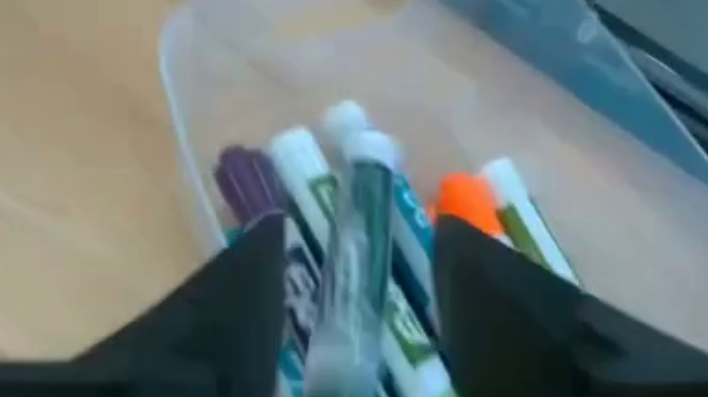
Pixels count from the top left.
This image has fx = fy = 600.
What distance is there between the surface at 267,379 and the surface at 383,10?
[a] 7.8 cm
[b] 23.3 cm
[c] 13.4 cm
[b]
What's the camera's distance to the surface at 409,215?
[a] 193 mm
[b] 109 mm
[a]
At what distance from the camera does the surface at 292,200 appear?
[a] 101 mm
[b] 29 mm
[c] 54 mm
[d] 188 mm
[d]
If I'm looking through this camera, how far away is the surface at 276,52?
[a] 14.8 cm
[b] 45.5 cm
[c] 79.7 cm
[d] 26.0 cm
[d]
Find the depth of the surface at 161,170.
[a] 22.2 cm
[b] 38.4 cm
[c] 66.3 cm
[a]
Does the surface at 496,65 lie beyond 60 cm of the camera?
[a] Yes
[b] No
[b]
